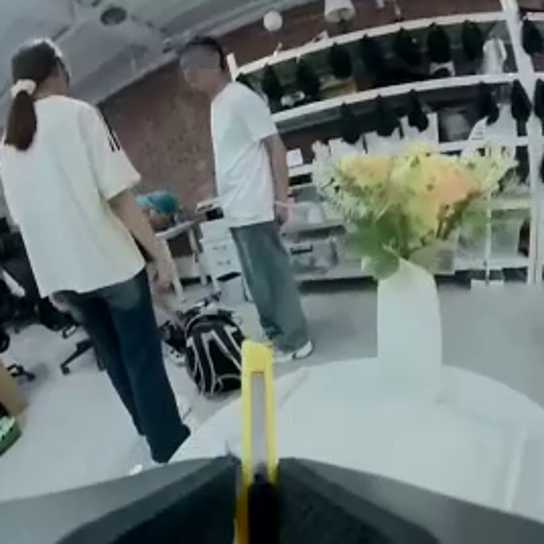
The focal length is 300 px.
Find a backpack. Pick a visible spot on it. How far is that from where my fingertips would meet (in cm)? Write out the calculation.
Where the fingertips would meet: pixel (236, 455), depth ≈ 10.7 cm
Backpack: pixel (214, 337), depth ≈ 143.5 cm
Forward = object depth − fingertip depth = 143.5 − 10.7 = 132.8 cm
Right of the fingertips ≈ -19.0 cm
Down from the fingertips ≈ 7.0 cm
Distance = √(forward² + right² + down²) = √(132.8² + (-19.0)² + 7.0²) = 134.3 cm
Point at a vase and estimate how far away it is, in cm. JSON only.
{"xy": [406, 295], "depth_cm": 28.9}
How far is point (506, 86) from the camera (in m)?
1.343
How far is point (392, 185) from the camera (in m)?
0.238
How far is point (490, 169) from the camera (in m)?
0.217
